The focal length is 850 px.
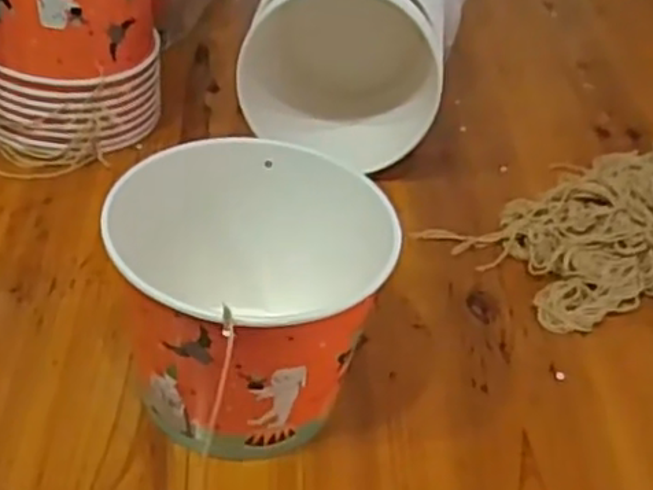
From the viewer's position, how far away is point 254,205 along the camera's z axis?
21.93 inches

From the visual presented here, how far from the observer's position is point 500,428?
0.554 meters

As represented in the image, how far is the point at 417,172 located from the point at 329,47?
0.455 ft

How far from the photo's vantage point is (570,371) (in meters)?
0.607

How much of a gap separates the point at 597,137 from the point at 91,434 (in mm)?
582

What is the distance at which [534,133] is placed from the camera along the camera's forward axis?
2.825 ft

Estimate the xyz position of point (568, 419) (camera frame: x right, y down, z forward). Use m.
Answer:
(0.161, 0.118, 0.573)

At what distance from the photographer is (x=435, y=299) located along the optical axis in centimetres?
64.6

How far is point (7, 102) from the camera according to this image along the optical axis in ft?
2.354

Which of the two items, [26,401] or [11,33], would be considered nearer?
[26,401]

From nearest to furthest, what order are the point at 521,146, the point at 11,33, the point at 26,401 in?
the point at 26,401 < the point at 11,33 < the point at 521,146

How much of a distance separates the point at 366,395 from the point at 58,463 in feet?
0.669

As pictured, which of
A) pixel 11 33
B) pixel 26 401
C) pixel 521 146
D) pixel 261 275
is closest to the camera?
pixel 26 401

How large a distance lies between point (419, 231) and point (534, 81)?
1.050 feet

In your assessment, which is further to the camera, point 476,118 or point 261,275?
point 476,118

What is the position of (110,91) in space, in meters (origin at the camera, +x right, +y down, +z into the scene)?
(-0.181, -0.127, 0.712)

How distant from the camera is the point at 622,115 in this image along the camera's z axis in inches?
35.72

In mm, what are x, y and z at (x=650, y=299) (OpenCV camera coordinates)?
(248, 45, 676)

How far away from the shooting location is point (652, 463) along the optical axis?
554 mm

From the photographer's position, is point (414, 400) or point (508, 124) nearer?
point (414, 400)

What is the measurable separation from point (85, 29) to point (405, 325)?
1.119 feet

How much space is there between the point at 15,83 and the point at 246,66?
19.2 cm

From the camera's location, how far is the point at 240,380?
1.474 feet
